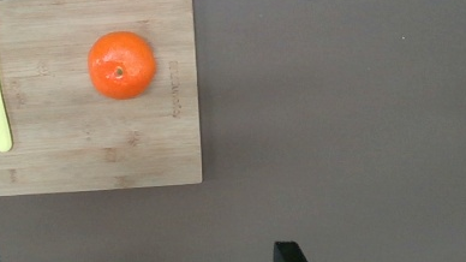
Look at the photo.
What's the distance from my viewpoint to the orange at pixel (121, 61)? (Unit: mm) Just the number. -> 493
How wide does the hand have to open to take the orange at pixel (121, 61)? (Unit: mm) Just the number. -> 71
